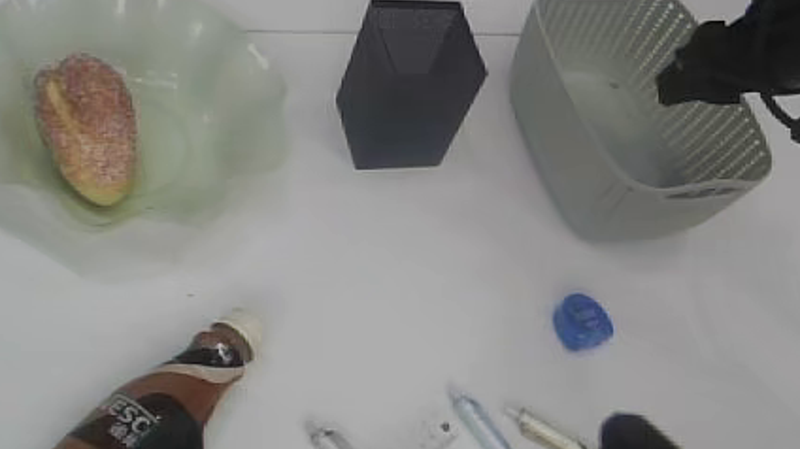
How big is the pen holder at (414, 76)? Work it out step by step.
True size ≈ 12.5 cm
Edges: (411, 0), (411, 166)
Apparent size = 166 - 0 = 166 px
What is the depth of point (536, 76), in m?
0.736
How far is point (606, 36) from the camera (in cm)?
81.9
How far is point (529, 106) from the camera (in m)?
0.752
